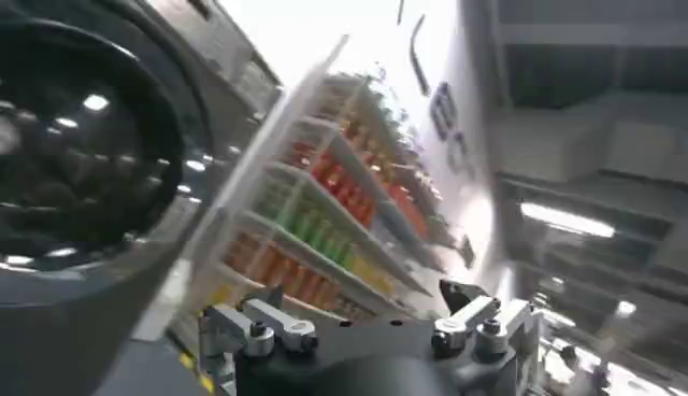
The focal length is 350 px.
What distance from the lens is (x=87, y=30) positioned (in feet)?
1.980

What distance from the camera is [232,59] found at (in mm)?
829

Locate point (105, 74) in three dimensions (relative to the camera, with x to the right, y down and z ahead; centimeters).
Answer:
(-46.6, -24.7, 67.0)

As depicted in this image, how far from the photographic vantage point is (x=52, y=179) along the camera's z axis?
662 millimetres

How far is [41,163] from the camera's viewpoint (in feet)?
2.113

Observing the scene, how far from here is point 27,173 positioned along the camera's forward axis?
0.630m

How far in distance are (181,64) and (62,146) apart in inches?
10.96

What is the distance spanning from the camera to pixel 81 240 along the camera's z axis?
2.343 ft

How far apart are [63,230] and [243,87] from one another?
501mm

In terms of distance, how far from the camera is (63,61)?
61.8 cm

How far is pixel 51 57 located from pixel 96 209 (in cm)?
29.6

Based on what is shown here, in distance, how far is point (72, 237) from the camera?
2.309 ft

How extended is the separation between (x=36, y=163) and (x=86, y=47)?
9.08 inches

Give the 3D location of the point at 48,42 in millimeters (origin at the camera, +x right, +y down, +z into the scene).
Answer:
(-501, -269, 583)

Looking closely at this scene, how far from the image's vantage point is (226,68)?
82.4 cm

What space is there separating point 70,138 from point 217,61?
0.336 meters

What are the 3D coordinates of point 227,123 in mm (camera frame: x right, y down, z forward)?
(-299, -199, 876)

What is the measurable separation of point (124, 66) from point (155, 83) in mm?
61
